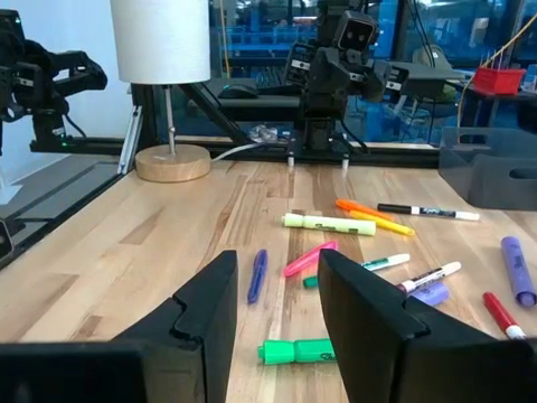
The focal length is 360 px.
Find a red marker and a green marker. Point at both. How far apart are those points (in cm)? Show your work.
Red marker: pixel (505, 320), depth ≈ 31.7 cm
Green marker: pixel (348, 225), depth ≈ 47.1 cm
Offset in the image plane ≈ 12.1 cm
Depth offset = 47.1 − 31.7 = 15.4 cm
Distance = √(offset in the image plane² + depth offset²) = √(12.1² + 15.4²) = 19.6 cm
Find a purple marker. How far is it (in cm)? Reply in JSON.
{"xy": [523, 287], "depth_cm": 35.2}
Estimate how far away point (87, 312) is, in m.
0.34
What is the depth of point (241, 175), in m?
0.68
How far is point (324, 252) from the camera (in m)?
0.10
